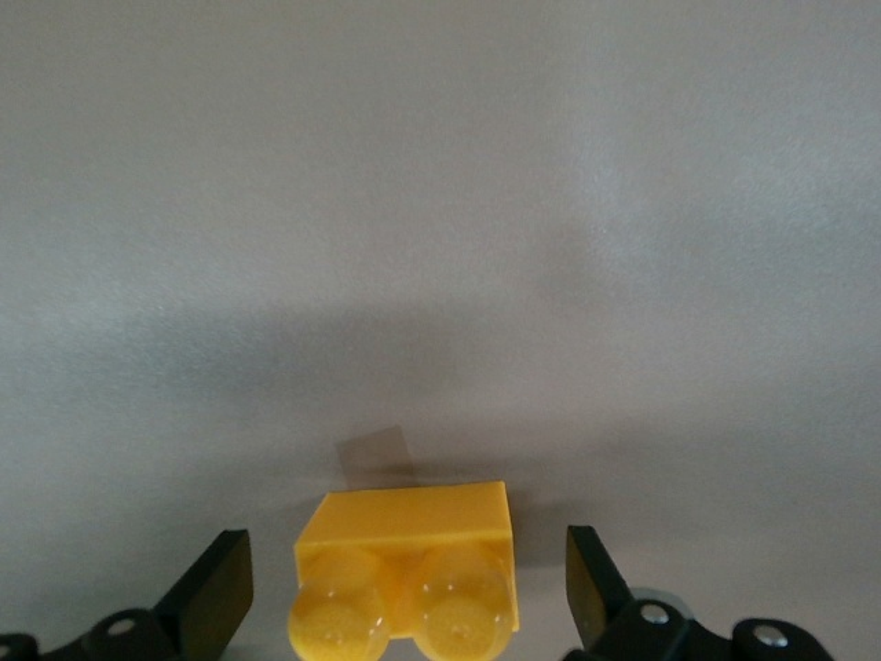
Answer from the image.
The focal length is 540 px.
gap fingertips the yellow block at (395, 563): 11 mm
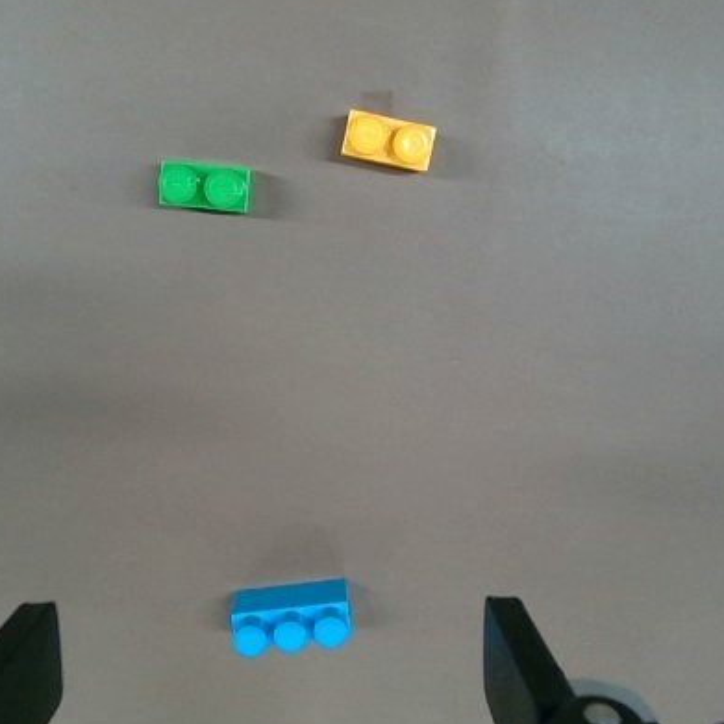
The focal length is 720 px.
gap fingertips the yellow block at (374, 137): 388 mm
